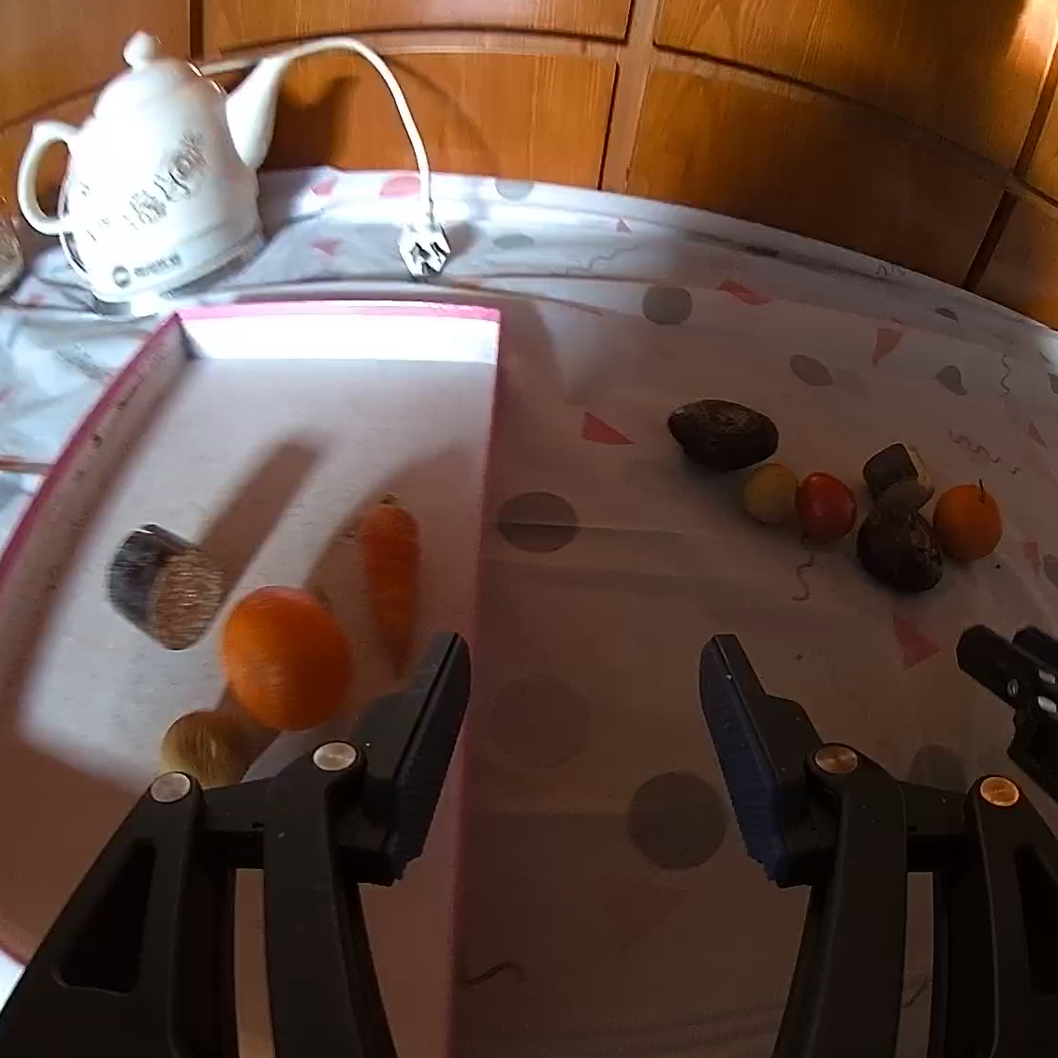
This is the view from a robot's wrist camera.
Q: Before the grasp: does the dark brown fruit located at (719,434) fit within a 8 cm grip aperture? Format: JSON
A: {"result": true}
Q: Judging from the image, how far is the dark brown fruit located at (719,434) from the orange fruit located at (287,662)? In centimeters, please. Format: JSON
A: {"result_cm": 18.8}
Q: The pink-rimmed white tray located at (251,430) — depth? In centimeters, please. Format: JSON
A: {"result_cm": 22.9}
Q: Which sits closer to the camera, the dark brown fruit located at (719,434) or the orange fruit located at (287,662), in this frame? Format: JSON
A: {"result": "orange fruit"}
